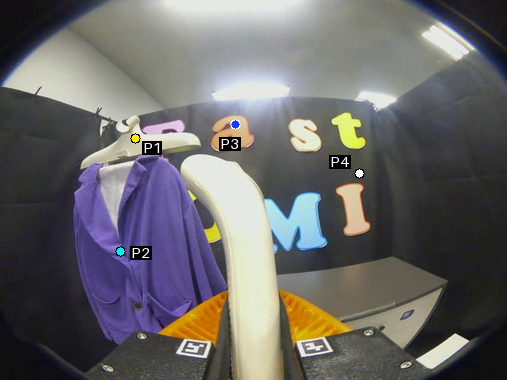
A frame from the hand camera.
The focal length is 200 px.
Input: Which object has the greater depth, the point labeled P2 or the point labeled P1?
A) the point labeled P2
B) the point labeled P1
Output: B)
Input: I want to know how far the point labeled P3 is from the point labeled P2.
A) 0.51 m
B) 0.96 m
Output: B)
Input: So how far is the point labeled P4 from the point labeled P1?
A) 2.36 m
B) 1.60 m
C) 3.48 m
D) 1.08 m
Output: D)
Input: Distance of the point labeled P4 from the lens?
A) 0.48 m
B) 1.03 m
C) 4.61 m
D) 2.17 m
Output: B)
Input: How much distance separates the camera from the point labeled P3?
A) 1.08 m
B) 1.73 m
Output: A)
